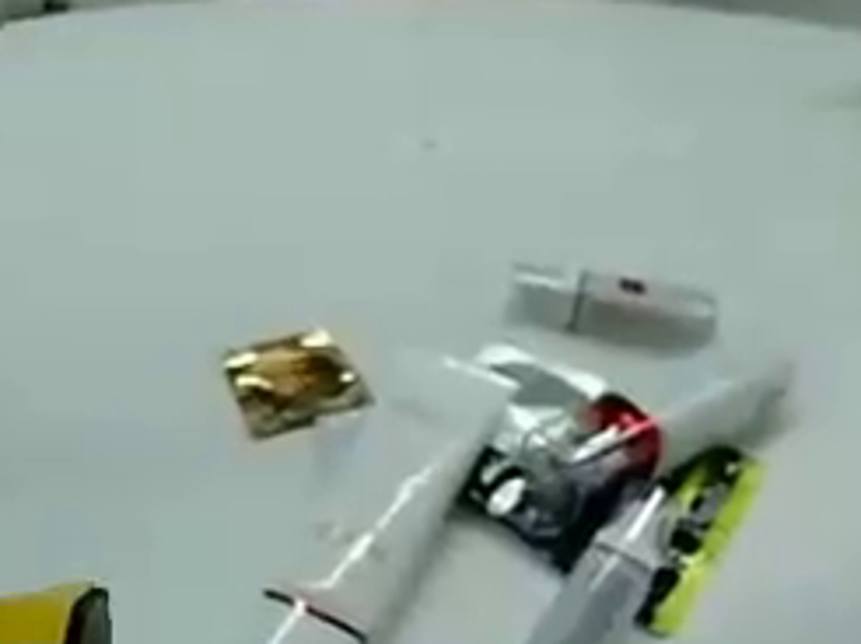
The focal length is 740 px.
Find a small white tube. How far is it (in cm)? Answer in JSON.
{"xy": [432, 414], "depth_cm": 32.2}
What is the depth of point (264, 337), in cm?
38.7
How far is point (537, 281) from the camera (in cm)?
42.5
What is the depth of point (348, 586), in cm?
24.1
